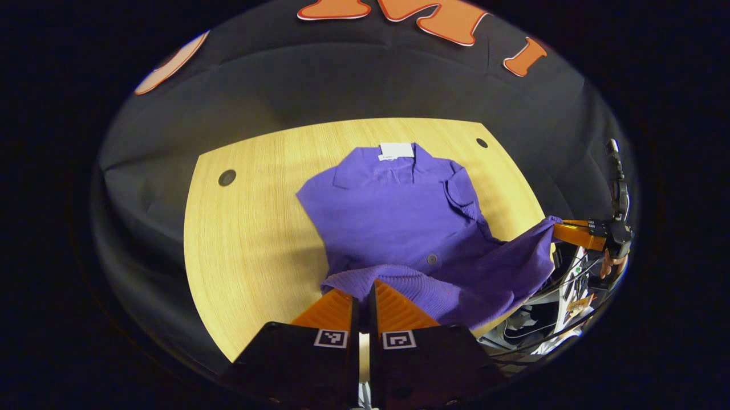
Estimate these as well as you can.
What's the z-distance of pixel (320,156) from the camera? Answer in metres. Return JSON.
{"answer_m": 0.440}
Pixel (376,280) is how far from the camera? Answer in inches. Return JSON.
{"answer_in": 5.7}
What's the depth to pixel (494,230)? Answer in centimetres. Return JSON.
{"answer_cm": 39.3}
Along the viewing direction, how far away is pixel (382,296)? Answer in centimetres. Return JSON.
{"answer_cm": 11.5}
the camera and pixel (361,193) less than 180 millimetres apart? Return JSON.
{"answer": false}
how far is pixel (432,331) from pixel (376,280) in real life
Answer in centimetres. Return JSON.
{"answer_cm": 8.3}
